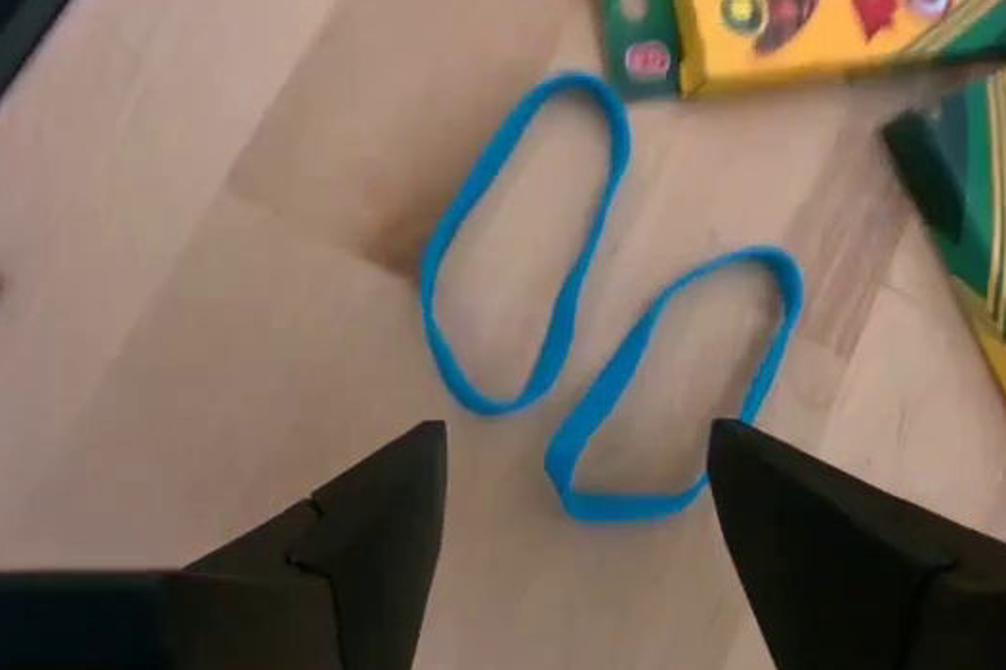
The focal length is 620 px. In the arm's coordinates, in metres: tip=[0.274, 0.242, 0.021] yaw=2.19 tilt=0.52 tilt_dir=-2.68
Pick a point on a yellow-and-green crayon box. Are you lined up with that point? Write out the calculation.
Yellow-and-green crayon box: at (762, 37)
Going straight down, the gripper lands at: (559, 443)
Error right in the picture ≈ 0.045 m
Error up in the picture ≈ 0.089 m
Picture right, in the arm's axes = (cos(yaw), sin(yaw)) = (cos(2.19), sin(2.19)) = (-0.580, 0.814)
Picture up, in the arm's axes = (-sin(yaw), cos(yaw)) = (-0.814, -0.580)
Move = error right × picture right + error up × picture up = 0.045 × (-0.580, 0.814) + 0.089 × (-0.814, -0.580) = (-0.099, -0.015) m
New position = tip + move = (0.274, 0.242) + (-0.099, -0.015) = (0.175, 0.227) m
Distance to move = √((-0.099)² + (-0.015)²) = 0.100 m
Lined up (within 0.02 m)? 0.100 ≥ 0.02, so no
